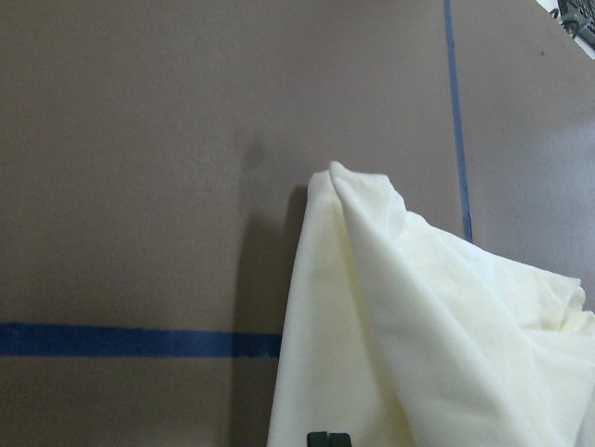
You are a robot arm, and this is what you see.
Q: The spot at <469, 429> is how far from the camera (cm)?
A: 18.8 cm.
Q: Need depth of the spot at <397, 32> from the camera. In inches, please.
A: 11.8 in.
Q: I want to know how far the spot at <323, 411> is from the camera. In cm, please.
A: 18.4 cm.
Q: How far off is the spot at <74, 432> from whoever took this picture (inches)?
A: 5.2 in.
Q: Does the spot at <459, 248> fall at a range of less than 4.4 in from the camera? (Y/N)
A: N.
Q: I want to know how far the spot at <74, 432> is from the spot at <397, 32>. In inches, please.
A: 11.6 in.
